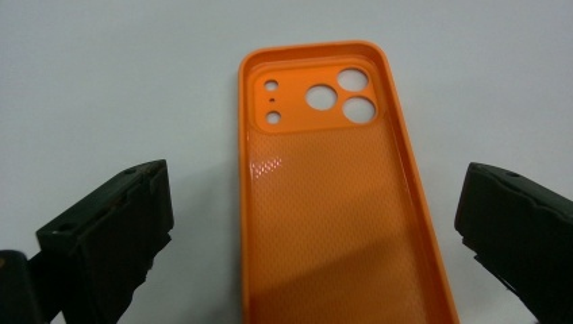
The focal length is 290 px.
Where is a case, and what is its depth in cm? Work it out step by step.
Pixel: (331, 188)
Edges: (240, 185), (420, 182)
Size in the image = sqrt((420 - 240)^2 + (185 - 182)^2) = 180 px
Actual size ≈ 7.7 cm
Distance = focal length * actual size / size in the image = 290 * 7.7 / 180 = 12.4 cm
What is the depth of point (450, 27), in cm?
17.2
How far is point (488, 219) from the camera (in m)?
0.076
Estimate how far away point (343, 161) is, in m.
0.138
